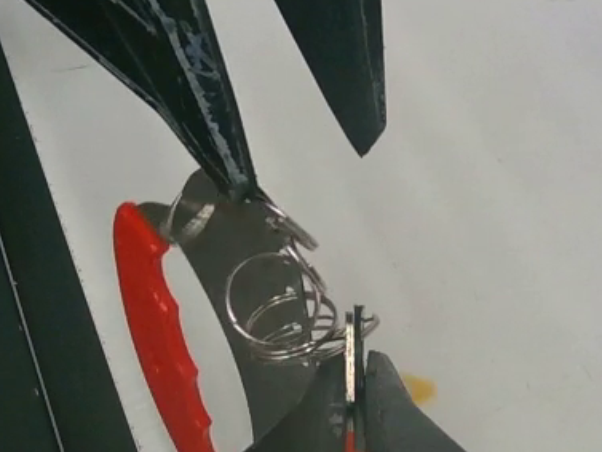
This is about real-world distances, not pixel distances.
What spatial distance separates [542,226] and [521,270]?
4.4 cm

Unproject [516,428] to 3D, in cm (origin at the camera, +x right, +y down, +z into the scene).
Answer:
(12.9, 12.1, 35.1)

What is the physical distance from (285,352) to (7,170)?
318 millimetres

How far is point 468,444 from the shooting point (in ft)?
1.127

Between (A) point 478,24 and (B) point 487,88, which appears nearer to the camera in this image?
(B) point 487,88

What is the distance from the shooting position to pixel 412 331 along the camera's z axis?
0.381 m

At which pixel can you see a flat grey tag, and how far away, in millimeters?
(209, 222), 165 millimeters

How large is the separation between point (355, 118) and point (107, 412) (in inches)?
10.02

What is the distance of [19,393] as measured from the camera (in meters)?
0.340

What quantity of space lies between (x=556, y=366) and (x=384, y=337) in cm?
11.3

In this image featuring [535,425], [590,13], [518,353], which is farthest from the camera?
[590,13]

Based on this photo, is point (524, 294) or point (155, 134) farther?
point (155, 134)

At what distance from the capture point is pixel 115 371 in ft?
1.157

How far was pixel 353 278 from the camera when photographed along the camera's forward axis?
0.398m

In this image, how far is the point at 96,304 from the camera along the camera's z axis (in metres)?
0.374

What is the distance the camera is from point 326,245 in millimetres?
410

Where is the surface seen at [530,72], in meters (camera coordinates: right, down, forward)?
(0.193, -0.128, 0.522)

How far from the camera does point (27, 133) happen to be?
439 mm
